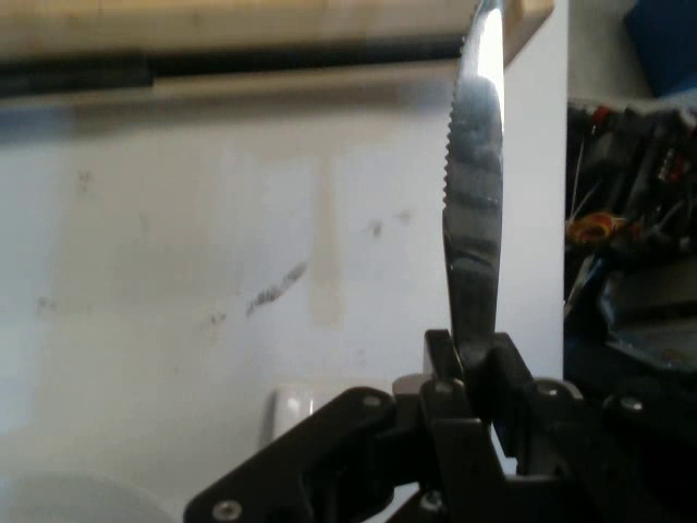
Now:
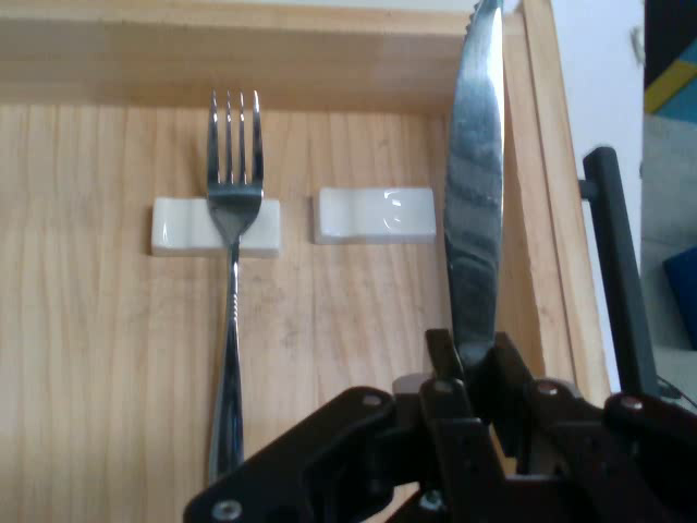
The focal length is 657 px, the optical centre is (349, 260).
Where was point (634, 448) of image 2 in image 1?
on the gripper
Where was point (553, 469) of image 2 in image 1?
on the gripper
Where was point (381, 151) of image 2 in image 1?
out of view
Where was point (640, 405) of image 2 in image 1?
on the gripper
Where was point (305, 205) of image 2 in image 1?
out of view
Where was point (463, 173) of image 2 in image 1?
moved
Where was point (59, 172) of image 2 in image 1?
out of view
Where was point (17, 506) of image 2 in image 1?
out of view
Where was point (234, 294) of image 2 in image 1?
out of view
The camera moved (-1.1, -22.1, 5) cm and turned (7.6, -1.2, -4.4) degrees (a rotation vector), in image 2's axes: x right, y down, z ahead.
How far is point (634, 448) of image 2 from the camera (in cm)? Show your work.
Match in image 1: it moves with the camera, so can't triangulate
Depth by eye ≈ 13.2 cm
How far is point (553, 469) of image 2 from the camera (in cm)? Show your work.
Match in image 1: it moves with the camera, so can't triangulate
Depth by eye ≈ 11.7 cm
